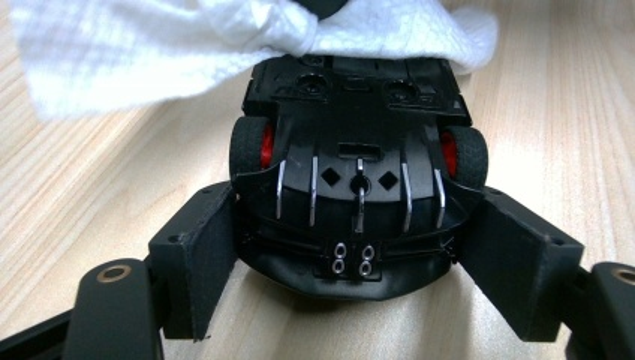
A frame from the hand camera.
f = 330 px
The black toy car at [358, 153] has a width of 59 mm.
